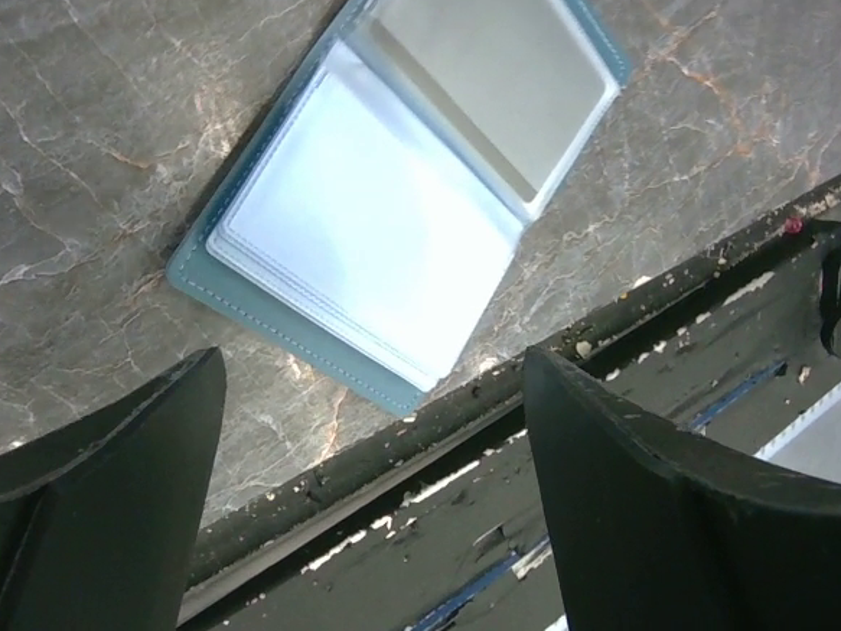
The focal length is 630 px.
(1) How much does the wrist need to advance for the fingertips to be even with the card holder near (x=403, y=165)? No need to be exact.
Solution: It's 0.07 m.
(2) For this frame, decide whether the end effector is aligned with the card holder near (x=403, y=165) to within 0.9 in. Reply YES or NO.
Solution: YES
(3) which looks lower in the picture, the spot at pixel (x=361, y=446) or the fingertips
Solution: The spot at pixel (x=361, y=446) is lower in the picture.
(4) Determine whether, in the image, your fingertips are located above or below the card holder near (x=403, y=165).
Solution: The fingertips appear below the card holder near (x=403, y=165) in the image.
